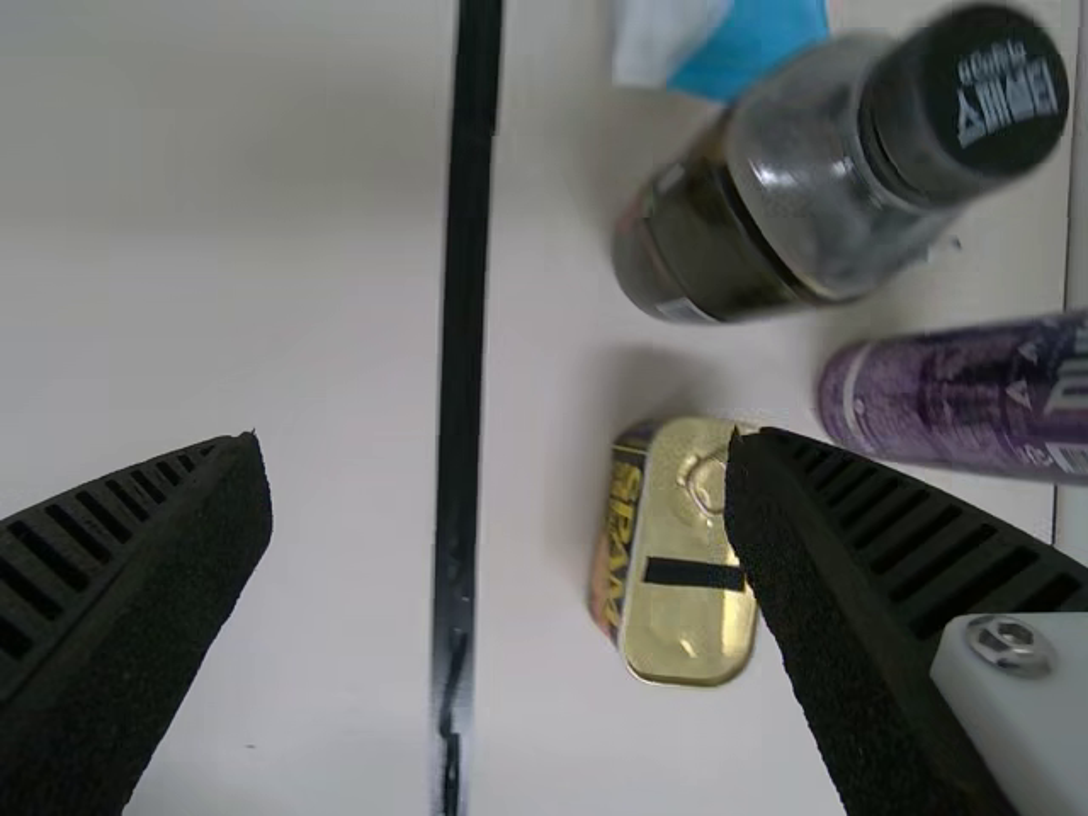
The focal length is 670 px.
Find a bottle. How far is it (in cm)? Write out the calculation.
Location: (825, 182)
Opposite edges: (774, 73), (905, 264)
Size in the image = sqrt((905 - 774)^2 + (264 - 73)^2) = 232 px
Physical size ≈ 6.3 cm
Distance from the camera = focal length * physical size / size in the image = 670 * 6.3 / 232 = 18.2 cm
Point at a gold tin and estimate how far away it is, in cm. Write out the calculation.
Location: (677, 633)
Opposite edges: (673, 420), (673, 684)
Size in the image = 684 - 420 = 264 px
Physical size ≈ 9.8 cm
Distance from the camera = focal length * physical size / size in the image = 670 * 9.8 / 264 = 24.9 cm
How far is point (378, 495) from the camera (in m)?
0.273
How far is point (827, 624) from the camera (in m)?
0.077
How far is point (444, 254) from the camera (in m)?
0.278
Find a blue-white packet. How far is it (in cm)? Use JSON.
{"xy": [708, 50], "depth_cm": 26.3}
